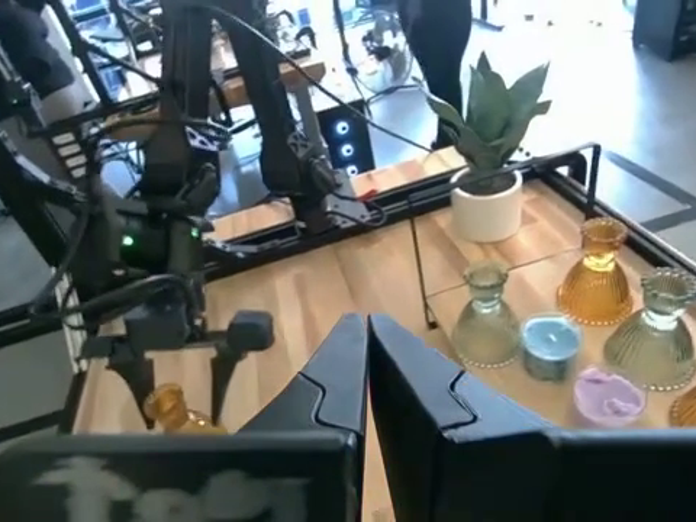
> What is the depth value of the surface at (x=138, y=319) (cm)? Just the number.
41.2
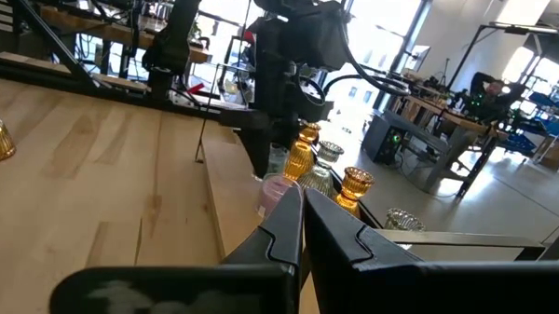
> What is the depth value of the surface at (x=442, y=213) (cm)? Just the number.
271.8
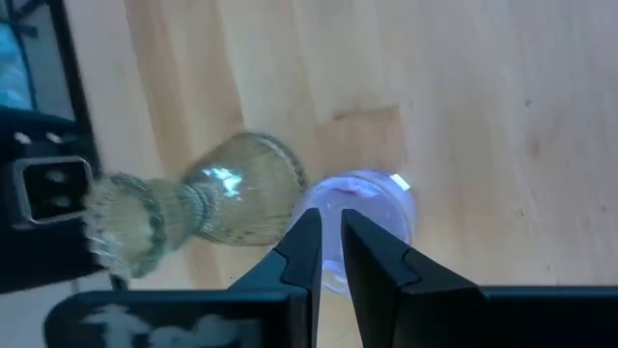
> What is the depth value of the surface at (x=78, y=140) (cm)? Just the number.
25.0
